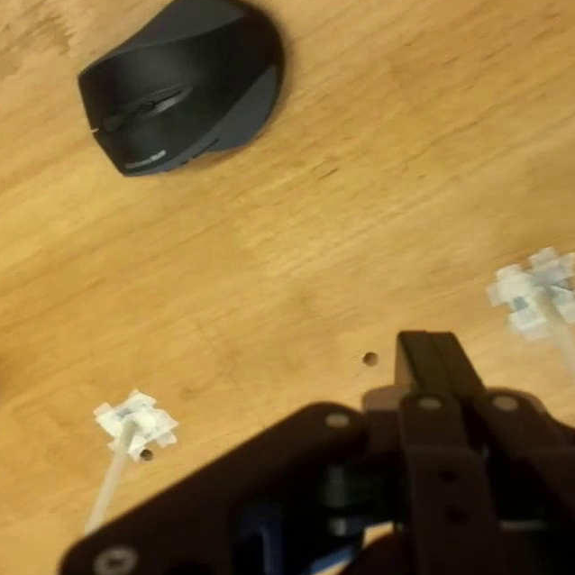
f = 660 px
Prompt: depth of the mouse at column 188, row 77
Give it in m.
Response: 0.299 metres

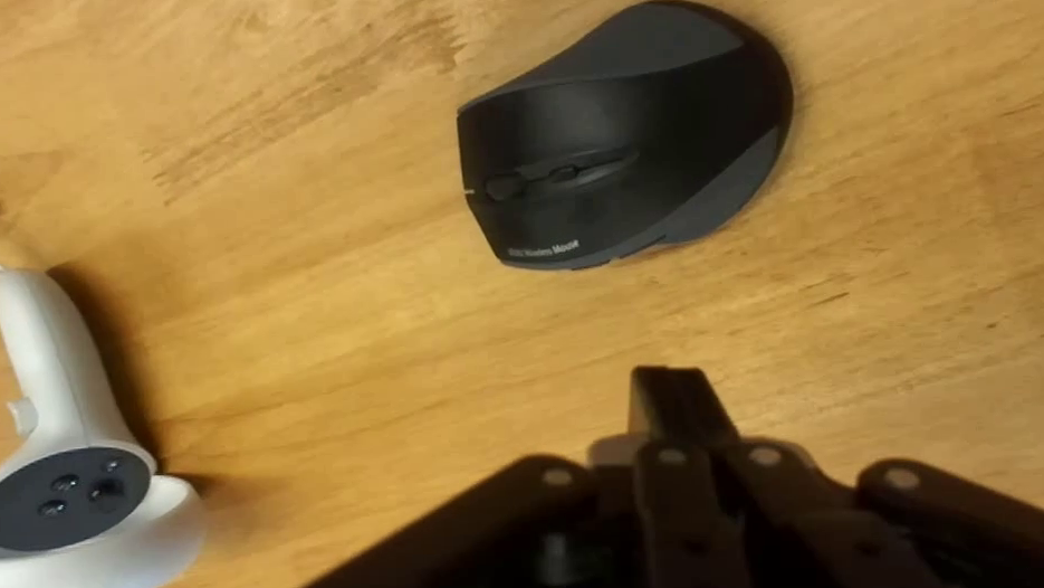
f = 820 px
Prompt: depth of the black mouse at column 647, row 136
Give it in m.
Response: 0.230 metres

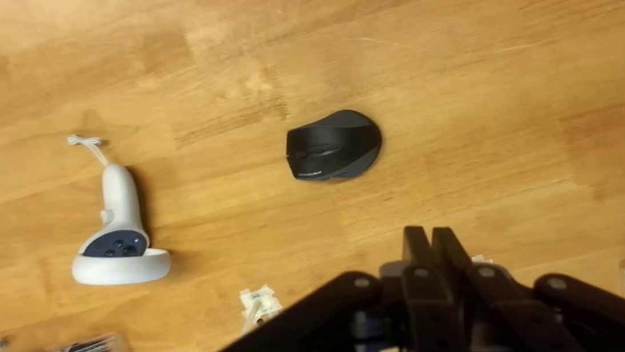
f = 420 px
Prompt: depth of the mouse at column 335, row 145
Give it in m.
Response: 0.431 metres

